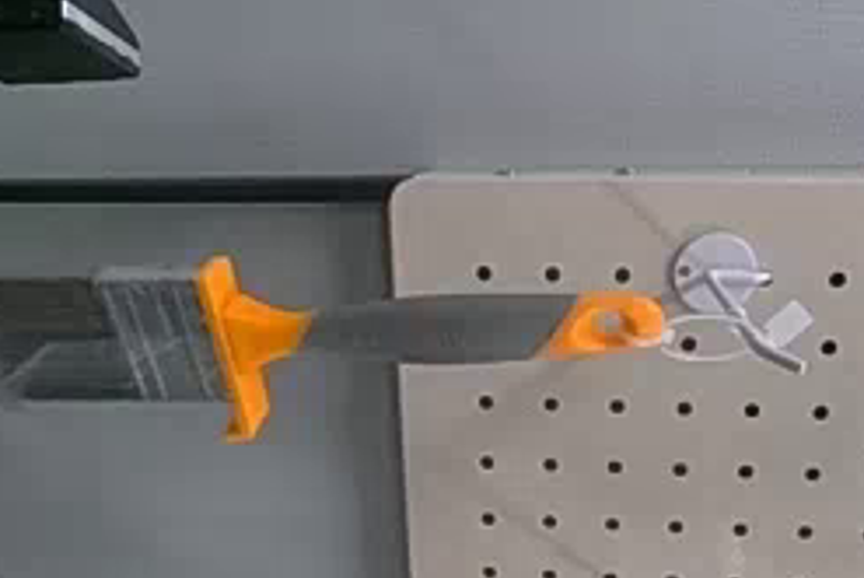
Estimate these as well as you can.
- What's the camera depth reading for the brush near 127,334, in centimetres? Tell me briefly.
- Along the camera's viewing axis, the brush near 127,334 is 23.7 centimetres out.
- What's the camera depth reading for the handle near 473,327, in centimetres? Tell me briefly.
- Along the camera's viewing axis, the handle near 473,327 is 22.7 centimetres out.
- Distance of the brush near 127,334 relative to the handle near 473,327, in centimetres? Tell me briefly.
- Measured in 3D, the distance from the handle near 473,327 to the brush near 127,334 is 11.0 centimetres.
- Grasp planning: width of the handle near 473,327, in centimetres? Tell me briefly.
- The breadth of the handle near 473,327 is about 2.0 centimetres.
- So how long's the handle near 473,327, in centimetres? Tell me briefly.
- End to end, the handle near 473,327 spans about 10.8 centimetres.
